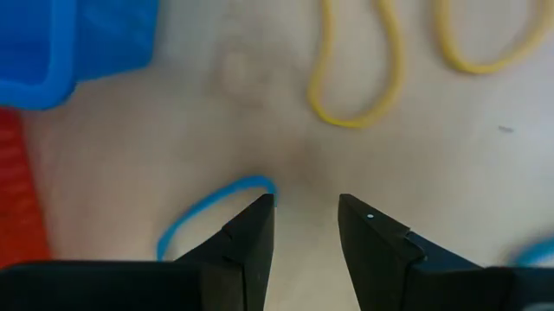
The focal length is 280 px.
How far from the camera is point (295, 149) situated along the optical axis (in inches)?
4.40

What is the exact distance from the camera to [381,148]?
0.361 ft

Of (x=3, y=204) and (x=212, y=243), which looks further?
(x=3, y=204)

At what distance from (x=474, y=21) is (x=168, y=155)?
12.6cm

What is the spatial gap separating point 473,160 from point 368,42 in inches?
2.44

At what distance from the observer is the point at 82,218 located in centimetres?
12.2

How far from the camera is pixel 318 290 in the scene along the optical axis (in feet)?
0.410

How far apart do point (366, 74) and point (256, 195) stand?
0.064 m

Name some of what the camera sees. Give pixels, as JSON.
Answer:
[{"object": "blue rubber band", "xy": [203, 214]}]

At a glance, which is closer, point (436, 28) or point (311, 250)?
point (436, 28)

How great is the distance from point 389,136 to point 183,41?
0.284 ft

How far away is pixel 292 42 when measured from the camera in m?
0.103

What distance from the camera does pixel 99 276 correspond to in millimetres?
35

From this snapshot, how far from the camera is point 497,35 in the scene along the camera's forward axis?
0.099 meters

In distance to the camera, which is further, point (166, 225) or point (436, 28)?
point (166, 225)

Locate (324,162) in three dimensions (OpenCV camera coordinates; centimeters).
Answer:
(1.8, 0.2, 11.2)

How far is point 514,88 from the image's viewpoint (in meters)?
0.103

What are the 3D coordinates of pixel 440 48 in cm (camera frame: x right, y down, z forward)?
(5.9, -4.0, 10.1)
